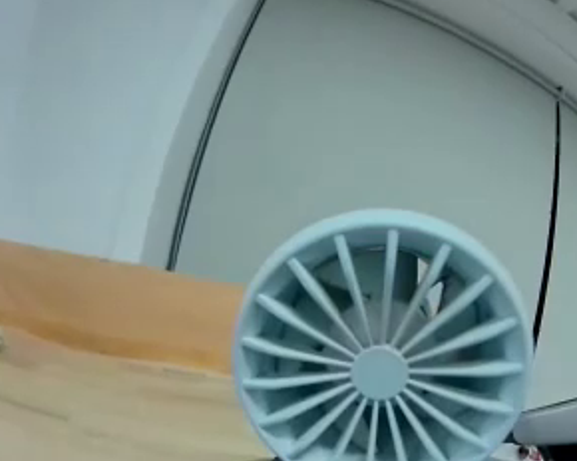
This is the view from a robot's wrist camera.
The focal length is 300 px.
the surface at (424, 167) distance from lens: 127.2 cm
measured depth of the surface at (315, 390): 8.0 cm
depth to the small pale-blue fan located at (381, 372): 7.0 cm
the surface at (168, 183) range from camera: 103.9 cm
point-to-point distance the surface at (315, 390)–the small pale-blue fan located at (381, 372): 2.2 cm
the surface at (116, 261) depth estimate: 88.6 cm
